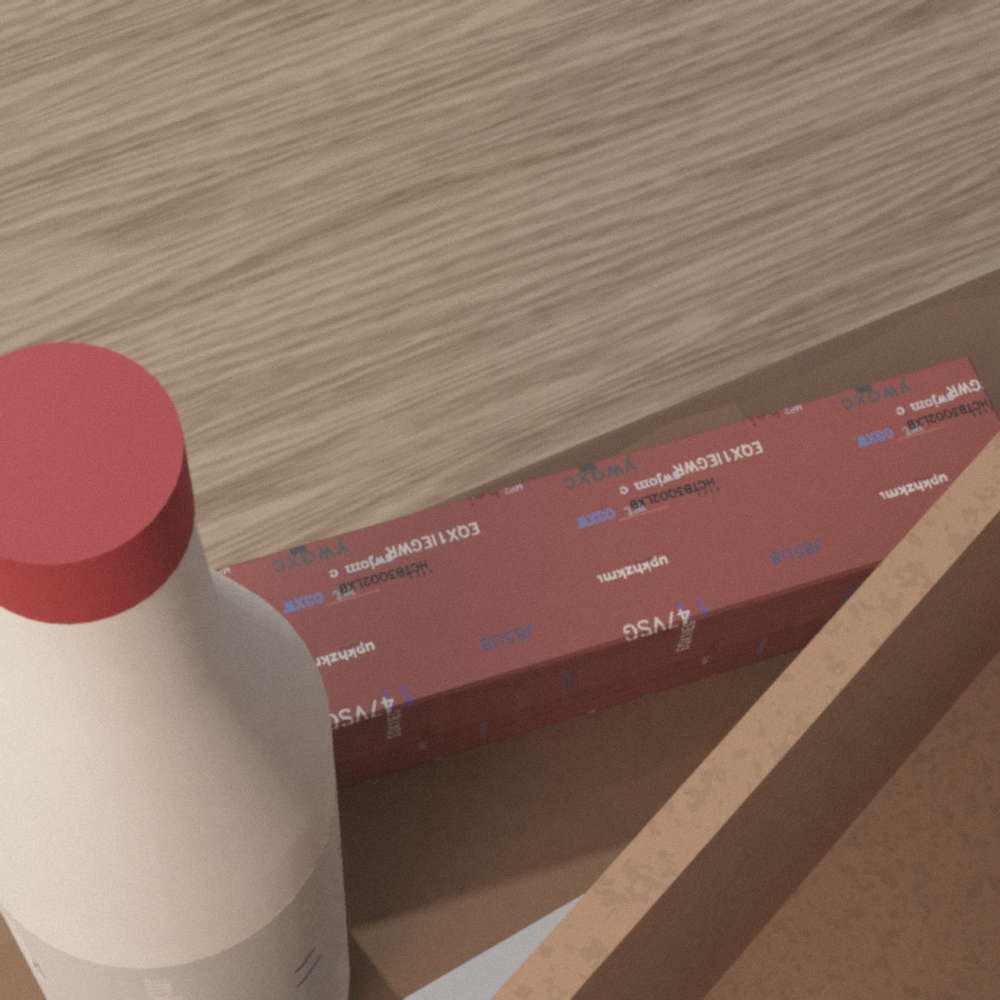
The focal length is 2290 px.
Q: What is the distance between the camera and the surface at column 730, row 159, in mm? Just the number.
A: 1531
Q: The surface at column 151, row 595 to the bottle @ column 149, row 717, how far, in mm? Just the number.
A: 31
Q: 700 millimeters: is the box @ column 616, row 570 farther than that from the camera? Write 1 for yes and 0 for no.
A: 0
